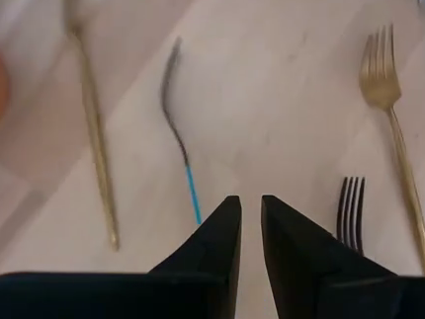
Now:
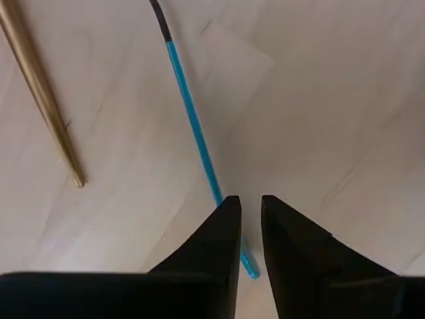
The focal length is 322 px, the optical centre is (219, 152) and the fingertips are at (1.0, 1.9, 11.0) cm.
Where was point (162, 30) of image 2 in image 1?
[184, 160]
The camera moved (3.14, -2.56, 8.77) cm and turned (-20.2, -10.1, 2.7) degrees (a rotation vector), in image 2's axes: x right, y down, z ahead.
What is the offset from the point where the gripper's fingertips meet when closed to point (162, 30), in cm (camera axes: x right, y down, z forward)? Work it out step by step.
Same point in image 1: (184, 160)
Lens distortion: small
Without the rotation = (184, 160) rotated by (20.2, 10.1, -2.7) degrees = (239, 43)
Parallax in x = 239 - 162 = 77 px
Pixels from centre = 239 - 219 = 20 px
Depth = (focal length * move right - pixels from centre * move ahead) / parallax = (322 * 3.14 - 20 * 8.77) / 77 = (1011.08 - 175.4) / 77 = 835.68 / 77 = 10.9 cm
Right of the camera = (x - centre x) * depth / focal length = (162 - 219) * 10.9 / 322 = -1.9 cm
Down from the camera = (y - centre y) * depth / focal length = (30 - 152) * 10.9 / 322 = -4.1 cm
From the fingertips = (right, down, depth) - fingertips = (-1.9, -4.1, 10.9) - (1.0, 1.9, 11.0) = (-2.9, -6.0, -0.1) cm
Between the fingers? no
